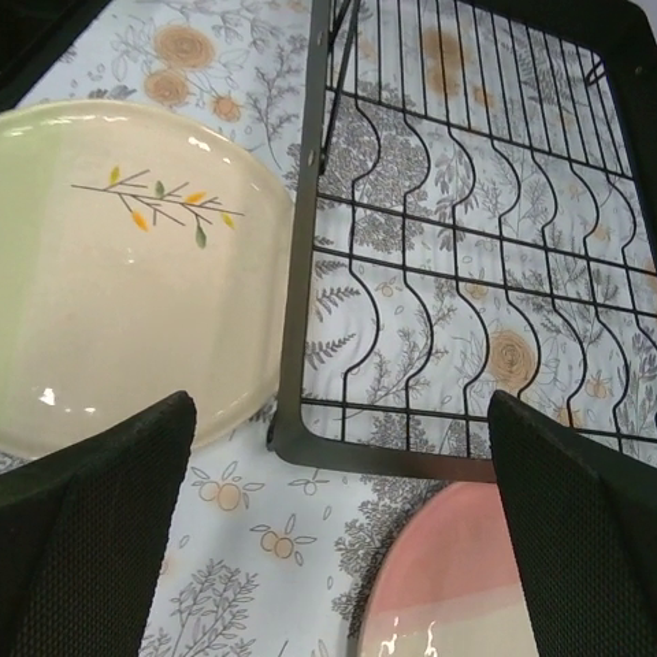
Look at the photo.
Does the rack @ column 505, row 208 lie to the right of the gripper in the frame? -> yep
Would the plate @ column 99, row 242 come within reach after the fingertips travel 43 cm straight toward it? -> yep
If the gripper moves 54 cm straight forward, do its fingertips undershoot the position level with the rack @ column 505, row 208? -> nope
